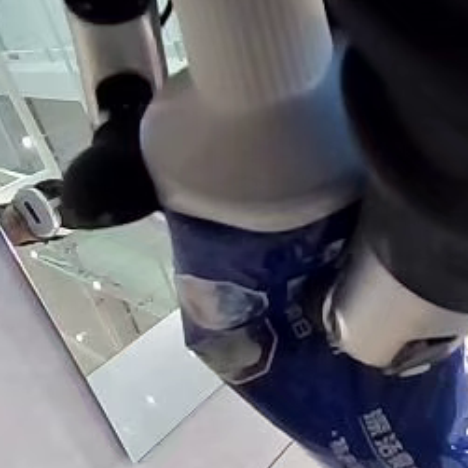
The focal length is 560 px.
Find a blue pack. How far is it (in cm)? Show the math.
Pixel: (416, 444)
Edges: (323, 464), (467, 354)
Size in the image = √((467 - 323)² + (464 - 354)²) = 181 px
Physical size ≈ 3.9 cm
Distance from the camera = focal length · physical size / size in the image = 560 · 3.9 / 181 = 12.1 cm
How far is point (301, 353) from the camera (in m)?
0.111
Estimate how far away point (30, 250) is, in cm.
55.6
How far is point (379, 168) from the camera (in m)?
0.073
